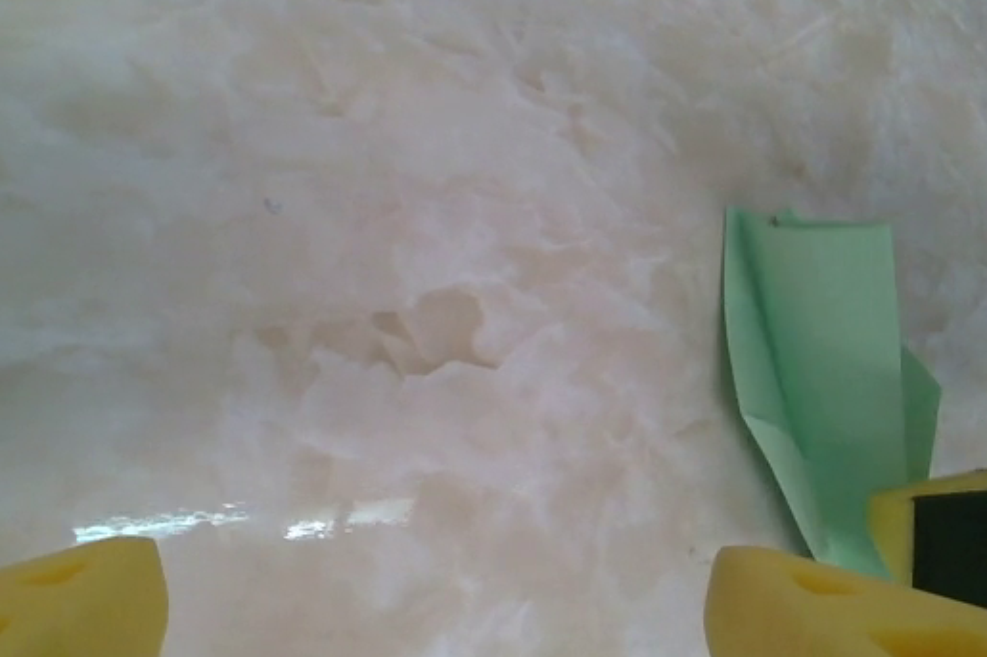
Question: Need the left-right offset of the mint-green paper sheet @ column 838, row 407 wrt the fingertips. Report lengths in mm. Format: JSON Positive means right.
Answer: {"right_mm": 170}

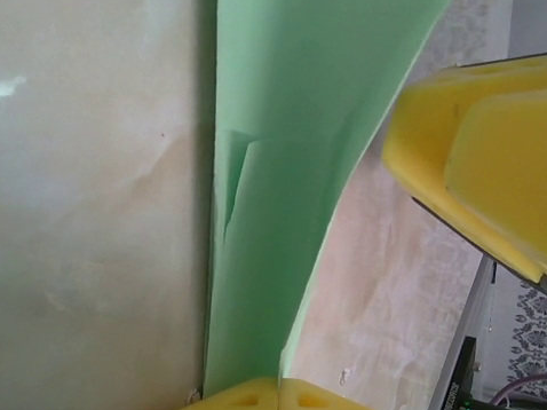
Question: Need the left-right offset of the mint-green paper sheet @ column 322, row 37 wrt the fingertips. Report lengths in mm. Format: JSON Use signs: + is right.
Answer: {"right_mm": 7}

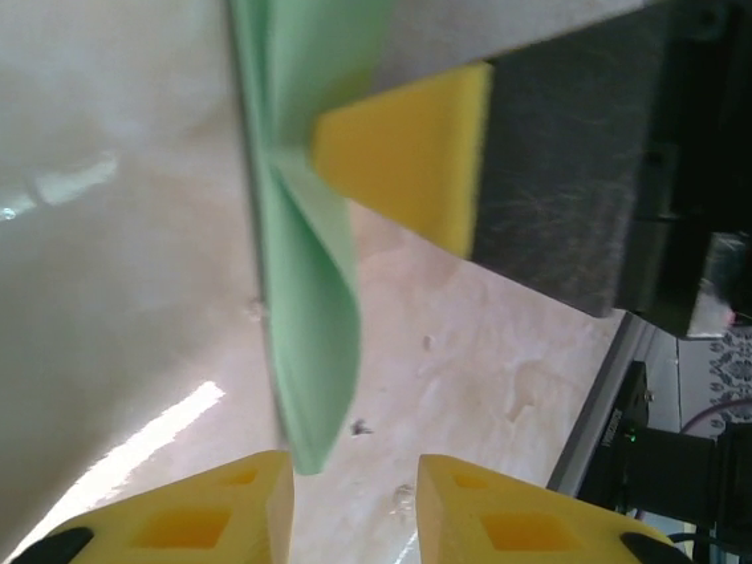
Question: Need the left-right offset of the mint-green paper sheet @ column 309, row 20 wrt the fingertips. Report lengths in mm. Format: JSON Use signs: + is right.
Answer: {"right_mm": -12}

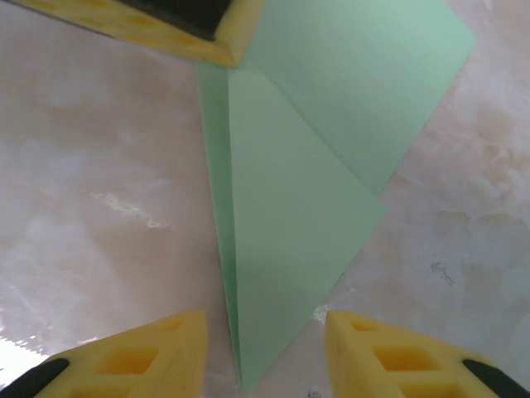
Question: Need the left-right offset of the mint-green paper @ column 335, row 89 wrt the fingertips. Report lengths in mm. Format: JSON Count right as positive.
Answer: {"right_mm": 31}

